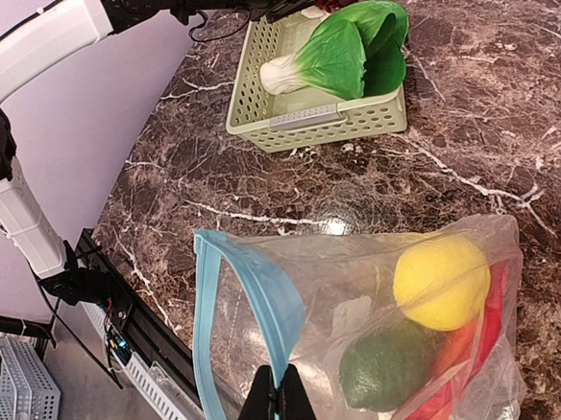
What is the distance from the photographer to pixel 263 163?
451 mm

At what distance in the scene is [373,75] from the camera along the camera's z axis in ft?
0.936

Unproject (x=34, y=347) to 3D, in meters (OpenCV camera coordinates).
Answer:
(-0.678, 0.380, 0.674)

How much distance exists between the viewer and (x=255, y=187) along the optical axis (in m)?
0.445

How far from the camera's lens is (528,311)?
232 mm

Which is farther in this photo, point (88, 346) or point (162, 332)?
point (88, 346)

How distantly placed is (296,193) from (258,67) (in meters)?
0.197

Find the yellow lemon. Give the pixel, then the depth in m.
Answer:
(441, 280), 0.211 m

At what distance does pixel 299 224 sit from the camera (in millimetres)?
390

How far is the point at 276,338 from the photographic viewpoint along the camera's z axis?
8.3 centimetres

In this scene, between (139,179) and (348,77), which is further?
(139,179)

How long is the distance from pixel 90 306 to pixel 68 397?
234 mm

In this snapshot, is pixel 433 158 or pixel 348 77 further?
pixel 433 158

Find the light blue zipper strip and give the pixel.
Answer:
[256, 292]

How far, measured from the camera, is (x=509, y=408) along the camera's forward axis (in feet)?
0.661

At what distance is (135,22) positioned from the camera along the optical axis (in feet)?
0.875

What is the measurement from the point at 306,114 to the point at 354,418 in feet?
0.930

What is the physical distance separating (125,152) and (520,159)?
2.446ft

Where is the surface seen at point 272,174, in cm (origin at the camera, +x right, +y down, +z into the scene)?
(-1.1, -4.8, 43.6)
